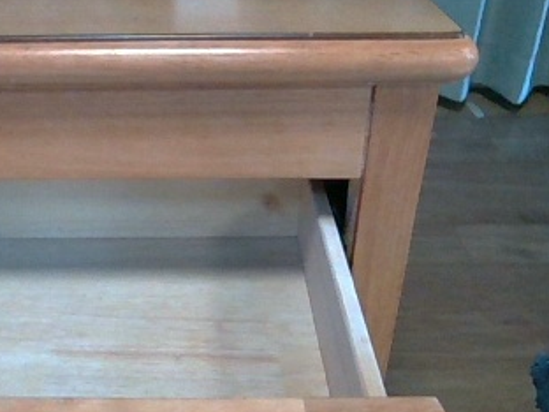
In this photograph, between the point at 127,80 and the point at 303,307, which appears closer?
the point at 127,80

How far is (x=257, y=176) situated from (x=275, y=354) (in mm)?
113

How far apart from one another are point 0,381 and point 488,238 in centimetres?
85.4

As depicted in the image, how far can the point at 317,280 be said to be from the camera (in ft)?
1.512

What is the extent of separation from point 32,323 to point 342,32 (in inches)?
10.68

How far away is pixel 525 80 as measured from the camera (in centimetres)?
153.2

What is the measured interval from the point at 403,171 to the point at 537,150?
1.043m

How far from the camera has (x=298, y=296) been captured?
0.494 metres

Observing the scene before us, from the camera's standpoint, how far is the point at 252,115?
0.404 meters

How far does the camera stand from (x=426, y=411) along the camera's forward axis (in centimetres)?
27.9

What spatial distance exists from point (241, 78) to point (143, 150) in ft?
0.245

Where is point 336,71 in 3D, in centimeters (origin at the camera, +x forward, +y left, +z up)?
(38.9, -3.3, 7.3)

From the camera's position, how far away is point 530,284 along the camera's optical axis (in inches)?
39.93

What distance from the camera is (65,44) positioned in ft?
1.213

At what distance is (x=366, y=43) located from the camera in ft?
1.278

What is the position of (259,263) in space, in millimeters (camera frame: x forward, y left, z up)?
(523, 12, -42)

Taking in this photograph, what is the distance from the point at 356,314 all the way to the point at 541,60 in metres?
1.350

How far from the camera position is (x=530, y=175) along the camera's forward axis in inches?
51.00

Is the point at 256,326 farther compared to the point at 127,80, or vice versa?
the point at 256,326

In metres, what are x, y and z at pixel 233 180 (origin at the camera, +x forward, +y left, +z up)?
(0.456, 0.028, 0.016)
